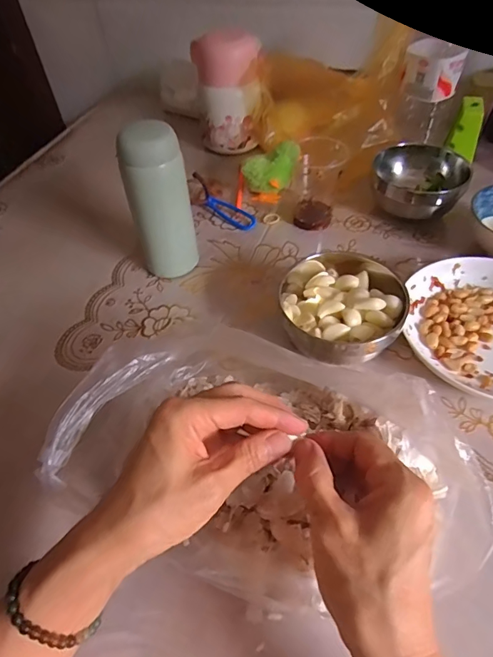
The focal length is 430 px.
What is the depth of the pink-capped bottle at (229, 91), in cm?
64.7
